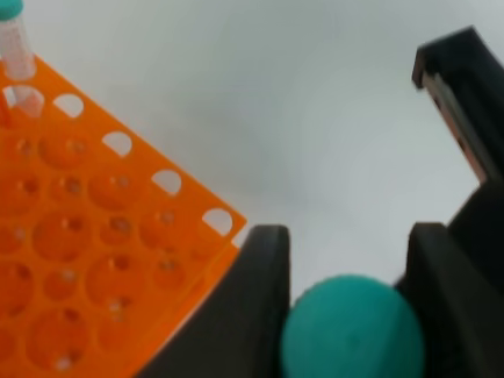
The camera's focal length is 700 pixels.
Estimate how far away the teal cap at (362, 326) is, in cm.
10.2
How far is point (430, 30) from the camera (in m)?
0.514
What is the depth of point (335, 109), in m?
0.461
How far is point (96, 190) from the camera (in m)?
0.378
